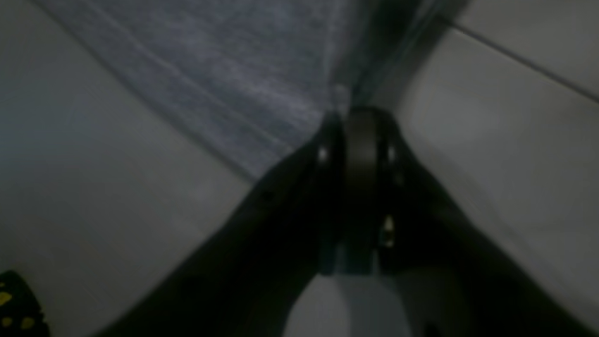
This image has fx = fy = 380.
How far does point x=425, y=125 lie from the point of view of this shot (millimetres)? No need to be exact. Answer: 86
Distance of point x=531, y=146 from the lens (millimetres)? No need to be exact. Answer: 73
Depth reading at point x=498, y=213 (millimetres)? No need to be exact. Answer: 83
